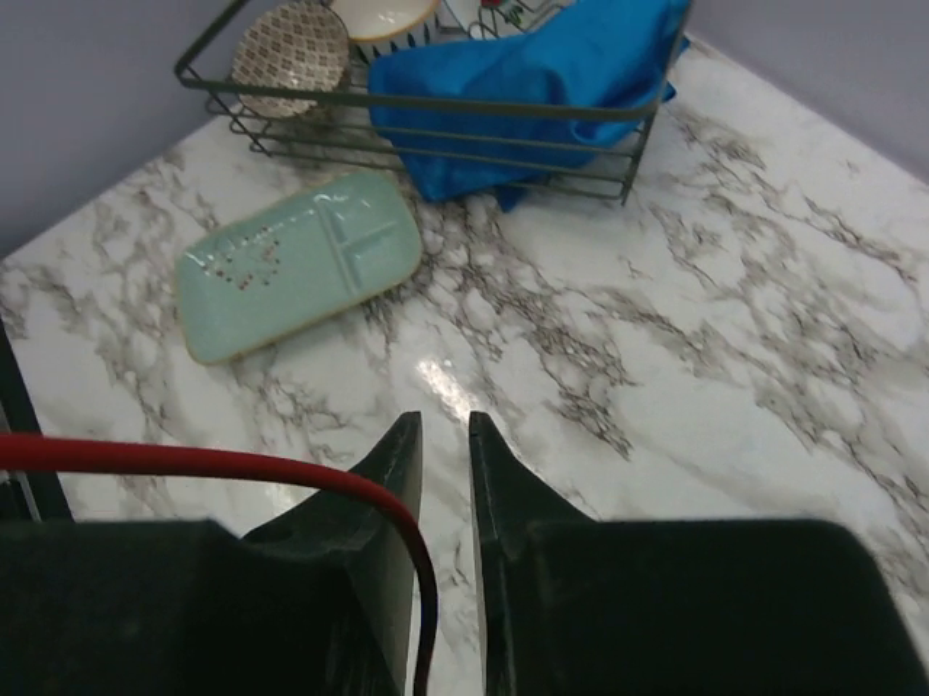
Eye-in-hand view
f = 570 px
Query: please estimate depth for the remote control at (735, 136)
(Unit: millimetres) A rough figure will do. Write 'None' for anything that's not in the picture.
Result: None
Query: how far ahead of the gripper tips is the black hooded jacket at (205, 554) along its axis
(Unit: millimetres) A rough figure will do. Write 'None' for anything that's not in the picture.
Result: None
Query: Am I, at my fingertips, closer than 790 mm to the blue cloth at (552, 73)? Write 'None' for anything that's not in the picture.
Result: yes
